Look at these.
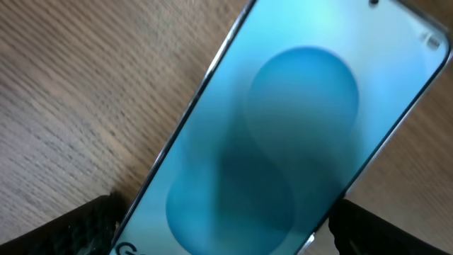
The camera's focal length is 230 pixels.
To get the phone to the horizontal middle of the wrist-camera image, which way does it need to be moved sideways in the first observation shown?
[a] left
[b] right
a
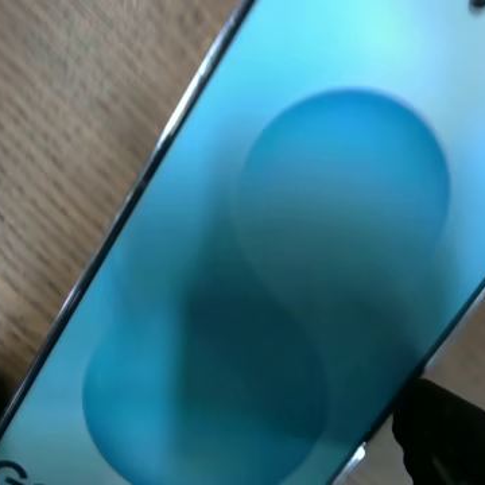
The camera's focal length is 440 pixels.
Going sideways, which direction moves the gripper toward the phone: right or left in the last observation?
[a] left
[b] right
b
